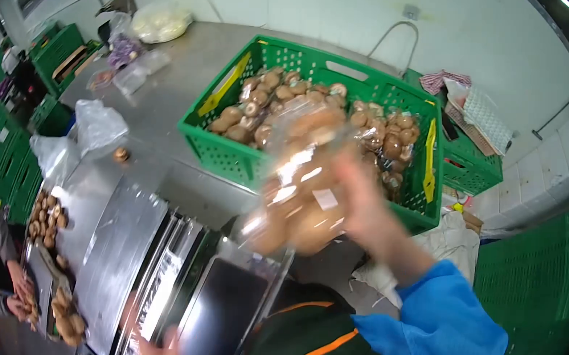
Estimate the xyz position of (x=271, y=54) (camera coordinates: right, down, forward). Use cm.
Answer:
(-4.2, -40.0, 64.8)

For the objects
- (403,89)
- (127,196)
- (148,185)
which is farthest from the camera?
(148,185)

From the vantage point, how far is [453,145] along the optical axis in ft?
2.38

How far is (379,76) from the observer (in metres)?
0.56

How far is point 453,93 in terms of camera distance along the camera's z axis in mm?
713

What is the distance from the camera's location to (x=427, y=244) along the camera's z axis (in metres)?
1.19

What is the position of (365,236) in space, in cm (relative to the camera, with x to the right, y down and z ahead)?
(10.8, 7.9, 27.6)

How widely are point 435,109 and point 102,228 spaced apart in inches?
38.06

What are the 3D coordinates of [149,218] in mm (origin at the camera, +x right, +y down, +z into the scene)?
(-293, 93, 418)

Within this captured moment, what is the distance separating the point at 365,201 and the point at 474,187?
108.7cm

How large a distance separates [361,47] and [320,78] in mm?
472

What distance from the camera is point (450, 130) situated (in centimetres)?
73.6

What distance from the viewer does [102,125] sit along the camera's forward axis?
63.9 cm

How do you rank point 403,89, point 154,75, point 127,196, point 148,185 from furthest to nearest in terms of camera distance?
point 154,75 > point 148,185 > point 403,89 > point 127,196

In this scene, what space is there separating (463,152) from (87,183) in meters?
1.58

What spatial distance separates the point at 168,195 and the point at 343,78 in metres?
0.68

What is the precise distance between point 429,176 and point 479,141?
0.59 meters

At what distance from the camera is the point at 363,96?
671 mm

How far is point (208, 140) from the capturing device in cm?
46.1

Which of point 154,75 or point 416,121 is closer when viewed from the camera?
point 416,121

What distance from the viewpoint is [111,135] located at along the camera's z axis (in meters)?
0.67

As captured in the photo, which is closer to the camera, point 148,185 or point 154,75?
point 148,185

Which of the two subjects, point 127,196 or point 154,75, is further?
point 154,75
